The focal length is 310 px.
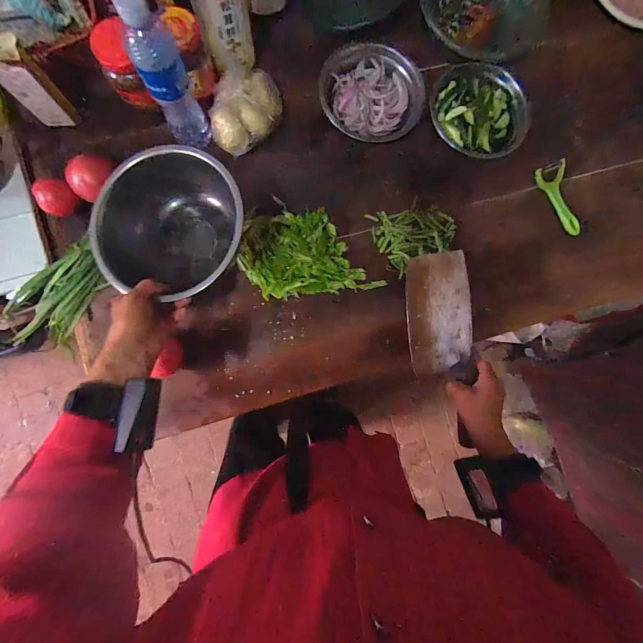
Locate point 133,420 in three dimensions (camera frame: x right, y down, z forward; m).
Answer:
(-0.182, 0.095, 0.303)

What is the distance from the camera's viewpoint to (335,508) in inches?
10.53

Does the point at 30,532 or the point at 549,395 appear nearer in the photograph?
the point at 30,532

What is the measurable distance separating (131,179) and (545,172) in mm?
734

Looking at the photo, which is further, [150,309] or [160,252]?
[160,252]

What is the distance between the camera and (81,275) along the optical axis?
1.711 ft

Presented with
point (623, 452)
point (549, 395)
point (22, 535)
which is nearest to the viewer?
point (22, 535)

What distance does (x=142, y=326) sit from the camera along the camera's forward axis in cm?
35.8

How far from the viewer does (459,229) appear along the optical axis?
65.7 centimetres

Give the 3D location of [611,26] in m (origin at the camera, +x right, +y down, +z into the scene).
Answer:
(0.605, -0.615, 0.653)

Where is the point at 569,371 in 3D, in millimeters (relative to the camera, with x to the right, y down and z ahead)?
(842, 170, 1065)

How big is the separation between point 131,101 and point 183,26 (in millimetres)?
138

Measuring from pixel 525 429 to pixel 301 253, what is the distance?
1250mm

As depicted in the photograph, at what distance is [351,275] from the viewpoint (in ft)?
1.868

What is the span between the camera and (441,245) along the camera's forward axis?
0.585 m

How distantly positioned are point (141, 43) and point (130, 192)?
0.187 metres

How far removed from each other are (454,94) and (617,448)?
1070 mm

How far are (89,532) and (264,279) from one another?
15.21 inches

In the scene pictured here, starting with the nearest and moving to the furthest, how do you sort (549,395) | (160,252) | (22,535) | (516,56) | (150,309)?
(22,535) < (150,309) < (160,252) < (516,56) < (549,395)

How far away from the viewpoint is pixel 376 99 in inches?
22.43

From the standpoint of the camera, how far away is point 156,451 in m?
1.136

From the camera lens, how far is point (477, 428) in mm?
434

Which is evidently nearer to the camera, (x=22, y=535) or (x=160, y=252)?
(x=22, y=535)
